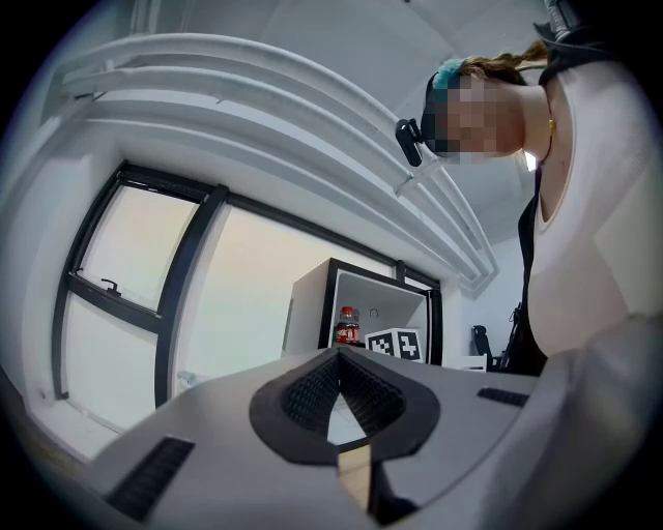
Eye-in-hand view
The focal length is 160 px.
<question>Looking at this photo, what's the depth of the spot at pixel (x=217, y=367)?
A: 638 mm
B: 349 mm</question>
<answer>A</answer>
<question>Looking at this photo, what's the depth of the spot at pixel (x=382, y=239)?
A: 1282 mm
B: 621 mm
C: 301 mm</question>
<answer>A</answer>
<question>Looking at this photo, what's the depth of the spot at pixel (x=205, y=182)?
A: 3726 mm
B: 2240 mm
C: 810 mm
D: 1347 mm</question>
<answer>C</answer>
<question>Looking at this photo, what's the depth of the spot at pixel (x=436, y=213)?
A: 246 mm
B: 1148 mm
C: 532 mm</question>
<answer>B</answer>
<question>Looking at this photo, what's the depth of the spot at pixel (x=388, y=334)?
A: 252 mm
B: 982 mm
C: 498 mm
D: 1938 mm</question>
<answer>A</answer>
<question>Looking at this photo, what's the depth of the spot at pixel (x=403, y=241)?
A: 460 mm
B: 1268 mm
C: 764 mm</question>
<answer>B</answer>
